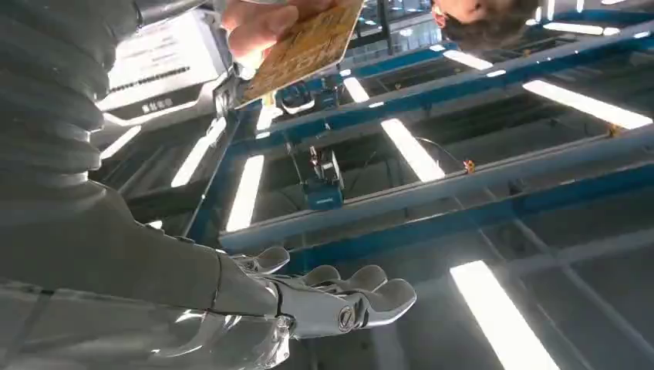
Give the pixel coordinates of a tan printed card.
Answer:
(305, 46)

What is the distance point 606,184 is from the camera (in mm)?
2092
